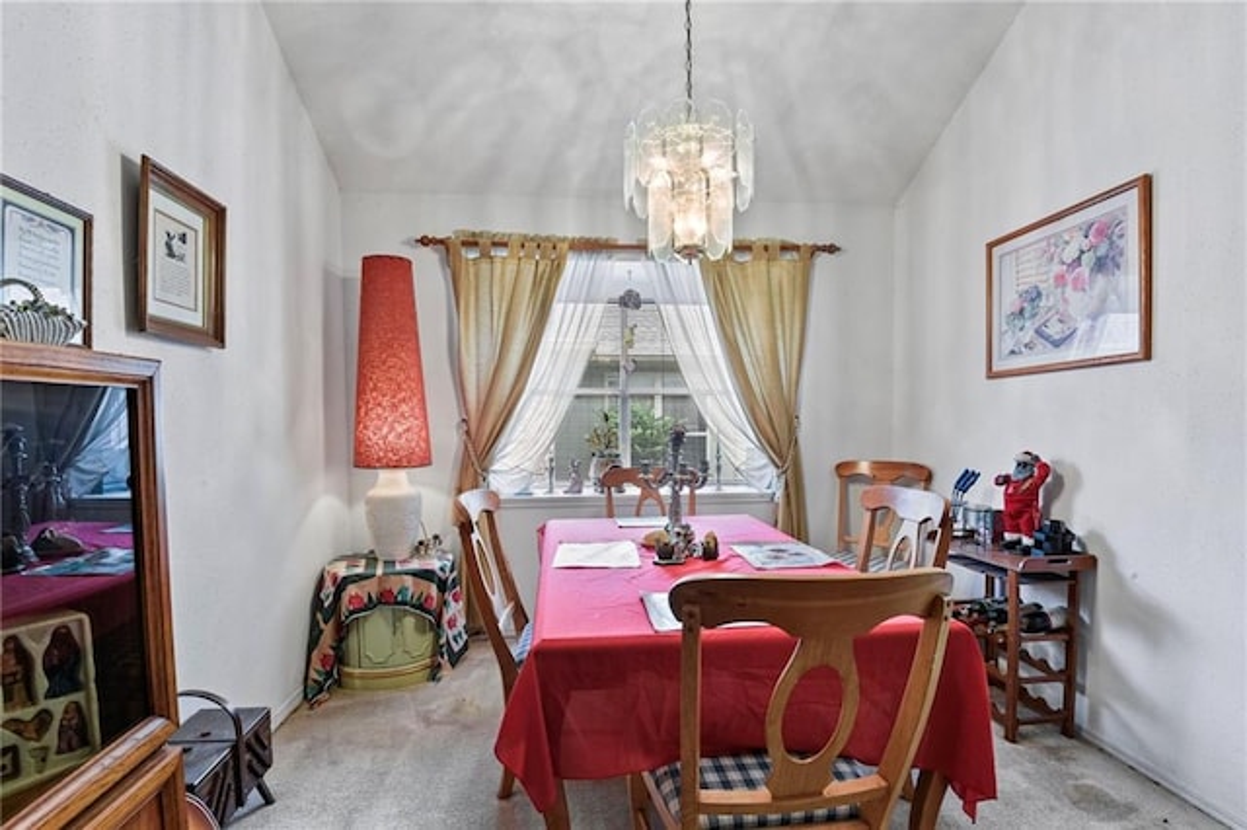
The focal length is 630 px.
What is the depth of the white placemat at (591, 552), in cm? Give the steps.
Opposite edges: (553, 557), (639, 554)
Physical span ≈ 29.1 cm
Span in the image = √((639 - 553)² + (557 - 554)²) = 86 px
Distance from the camera = focal length · physical span / span in the image = 630 · 29.1 / 86 = 213.2 cm
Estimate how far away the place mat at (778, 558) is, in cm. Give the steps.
Opposite edges: (731, 545), (838, 562)
Physical span ≈ 36.2 cm
Span in the image = √((838 - 731)² + (562 - 545)²) = 108 px
Distance from the camera = focal length · physical span / span in the image = 630 · 36.2 / 108 = 211.2 cm
